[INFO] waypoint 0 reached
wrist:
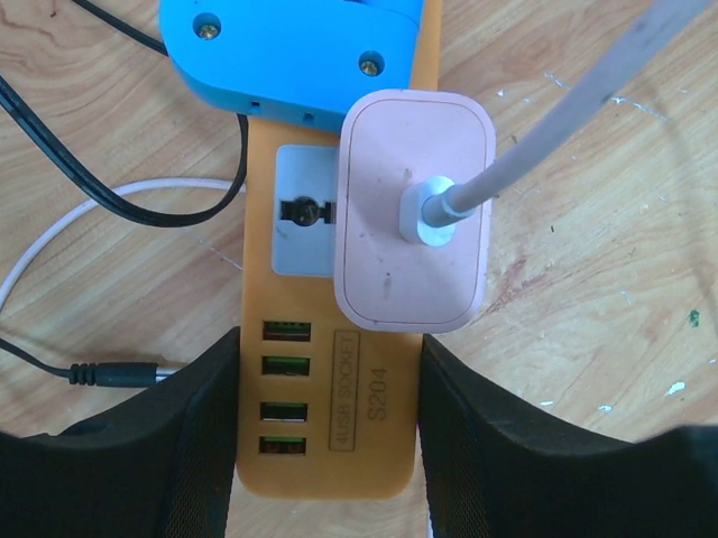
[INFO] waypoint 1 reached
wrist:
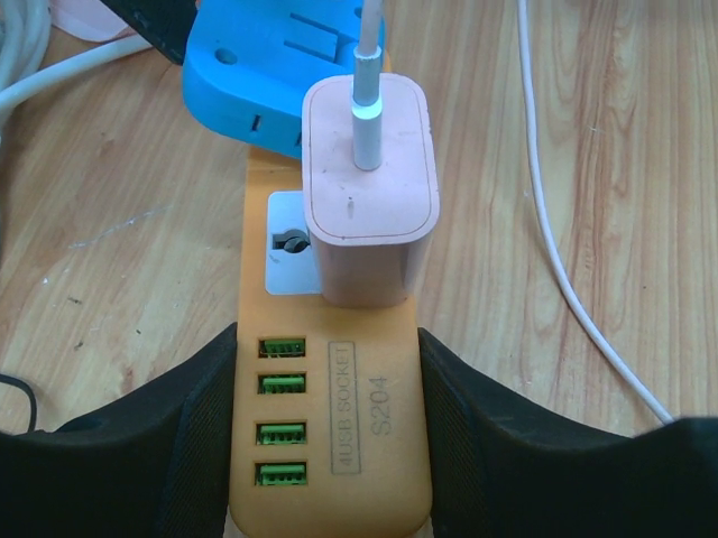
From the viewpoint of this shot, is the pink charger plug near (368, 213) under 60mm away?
no

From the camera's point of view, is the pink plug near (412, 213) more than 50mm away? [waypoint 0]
yes

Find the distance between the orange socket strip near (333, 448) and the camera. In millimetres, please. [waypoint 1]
116

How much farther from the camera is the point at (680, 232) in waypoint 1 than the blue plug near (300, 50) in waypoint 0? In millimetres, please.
65

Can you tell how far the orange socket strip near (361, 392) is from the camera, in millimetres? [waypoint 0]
122

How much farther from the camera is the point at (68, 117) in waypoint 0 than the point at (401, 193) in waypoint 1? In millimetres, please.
53

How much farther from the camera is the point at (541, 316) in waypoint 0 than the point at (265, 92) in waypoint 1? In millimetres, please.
44

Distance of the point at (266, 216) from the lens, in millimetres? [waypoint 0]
118

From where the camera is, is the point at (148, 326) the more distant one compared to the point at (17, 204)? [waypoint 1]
no

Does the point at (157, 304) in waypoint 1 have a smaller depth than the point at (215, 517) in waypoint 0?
no

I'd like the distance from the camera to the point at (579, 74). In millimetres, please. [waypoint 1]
199

